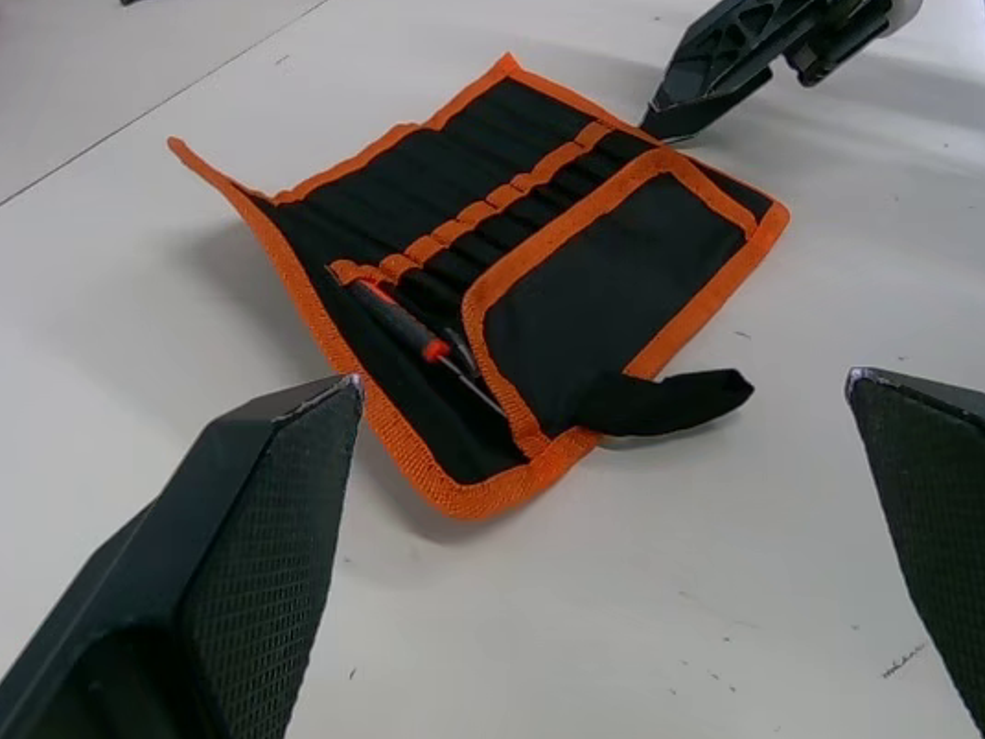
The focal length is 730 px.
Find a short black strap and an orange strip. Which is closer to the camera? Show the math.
Short black strap: at (621, 404), depth: about 22.7 cm
Orange strip: at (661, 161), depth: about 31.1 cm
Compare the depths: 22.7 < 31.1
Answer: short black strap
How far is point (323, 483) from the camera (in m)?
0.09
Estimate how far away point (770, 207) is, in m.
0.31
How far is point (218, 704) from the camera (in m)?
0.06
